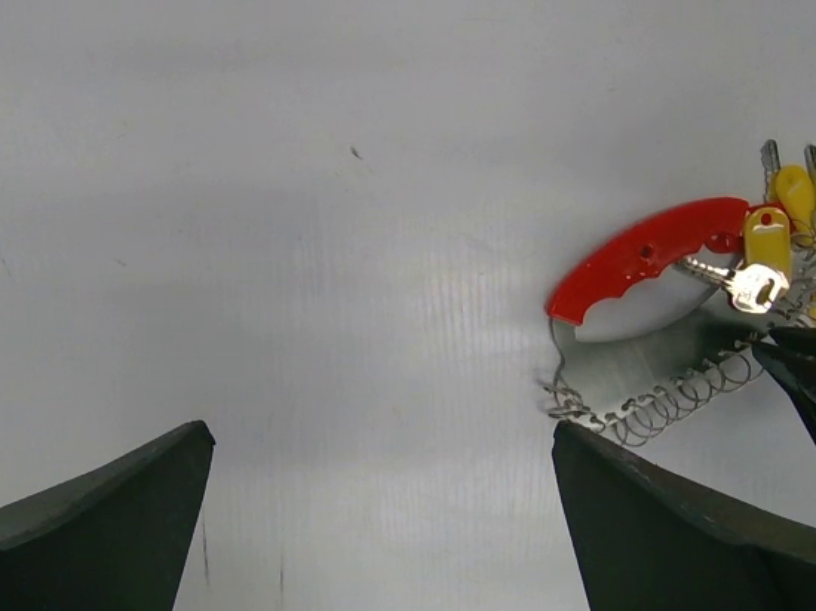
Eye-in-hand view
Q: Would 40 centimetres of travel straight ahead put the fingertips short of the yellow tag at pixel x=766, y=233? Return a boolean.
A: False
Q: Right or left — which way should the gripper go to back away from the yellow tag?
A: left
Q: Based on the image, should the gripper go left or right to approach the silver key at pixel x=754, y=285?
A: right
